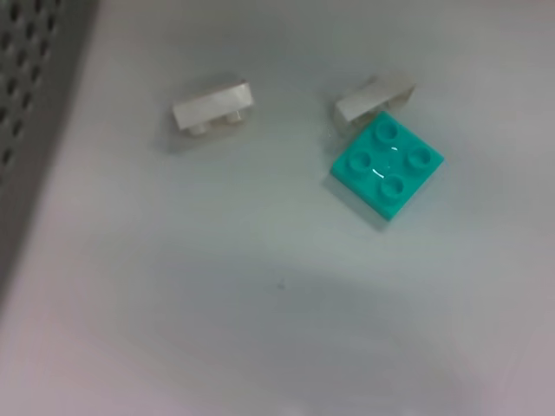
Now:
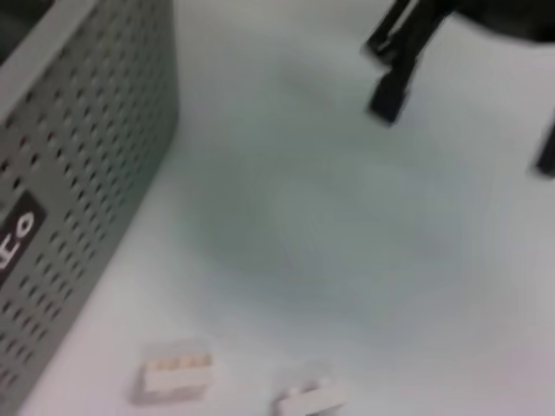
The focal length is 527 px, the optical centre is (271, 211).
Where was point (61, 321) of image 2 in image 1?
[55, 61]
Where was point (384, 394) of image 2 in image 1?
[459, 73]
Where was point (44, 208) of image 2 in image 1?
out of view
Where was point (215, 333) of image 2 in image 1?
[243, 56]
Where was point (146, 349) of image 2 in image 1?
[169, 91]
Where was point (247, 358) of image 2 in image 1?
[288, 74]
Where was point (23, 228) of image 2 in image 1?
out of view
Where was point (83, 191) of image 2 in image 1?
out of view
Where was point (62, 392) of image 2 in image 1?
[87, 155]
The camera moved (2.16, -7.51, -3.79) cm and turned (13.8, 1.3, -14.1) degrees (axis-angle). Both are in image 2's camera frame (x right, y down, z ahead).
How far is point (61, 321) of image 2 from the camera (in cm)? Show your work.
In image 1: (55, 61)
Lens distortion: small
Corrected for the turn = (55, 61) rotated by (-13.8, -1.3, 14.1) degrees = (78, 143)
Shift in y = 143 − 321 = -178 px
Pixels from centre = 143 − 211 = -68 px
Depth = (focal length × move down − pixels from centre × move ahead) / shift = (527 × (-7.51) − (-68) × (-3.79)) / (-178) = (-3957.77 − 257.72) / (-178) = -4215.49 / (-178) = 23.7 cm
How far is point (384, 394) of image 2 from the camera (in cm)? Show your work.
In image 1: (459, 73)
Lens distortion: small
Corrected for the turn = (459, 73) rotated by (-13.8, -1.3, 14.1) degrees = (453, 249)
Shift in y = 249 − 394 = -145 px
Pixels from centre = 249 − 211 = 38 px
Depth = (focal length × move down − pixels from centre × move ahead) / shift = (527 × (-7.51) − 38 × (-3.79)) / (-145) = (-3957.77 − (-144.02)) / (-145) = -3813.75 / (-145) = 26.3 cm
